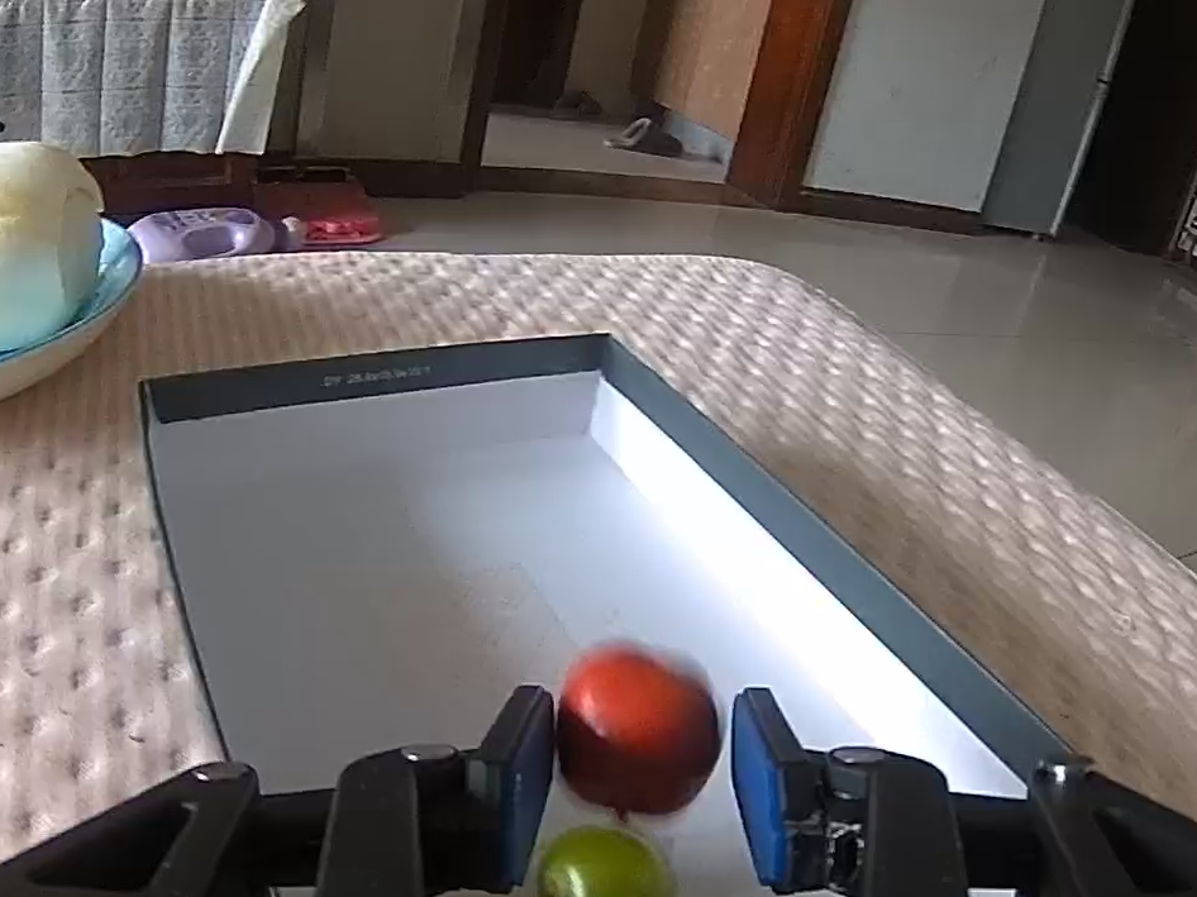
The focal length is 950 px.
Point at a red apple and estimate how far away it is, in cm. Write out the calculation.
Position in the image: (635, 721)
Opposite edges: (560, 704), (714, 763)
Apparent size = sqrt((714 - 560)**2 + (763 - 704)**2) = 165 px
True size ~ 2.6 cm
Distance = focal length * true size / apparent size = 950 * 2.6 / 165 = 15.0 cm
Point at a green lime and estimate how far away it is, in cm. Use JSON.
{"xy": [607, 887], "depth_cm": 17.6}
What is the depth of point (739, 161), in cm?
277.9
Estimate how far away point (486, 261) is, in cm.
51.8
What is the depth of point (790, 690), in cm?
27.0
